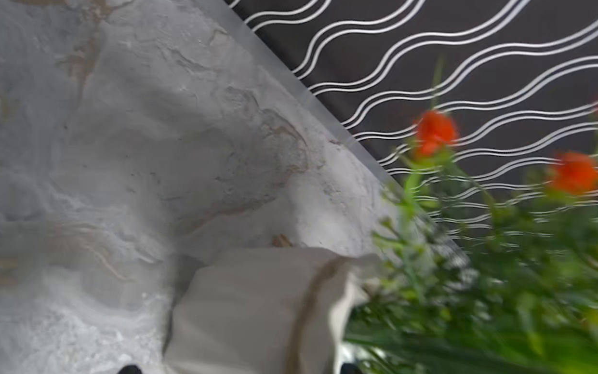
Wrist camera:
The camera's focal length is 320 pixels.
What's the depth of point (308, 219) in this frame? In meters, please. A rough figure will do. About 0.24 m
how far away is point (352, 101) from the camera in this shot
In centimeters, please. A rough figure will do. About 29 cm
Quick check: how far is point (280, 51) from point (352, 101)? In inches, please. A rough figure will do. About 3 in
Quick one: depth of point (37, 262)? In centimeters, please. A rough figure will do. About 10 cm
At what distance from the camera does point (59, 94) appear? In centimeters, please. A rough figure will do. About 11 cm
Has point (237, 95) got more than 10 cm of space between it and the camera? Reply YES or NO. YES
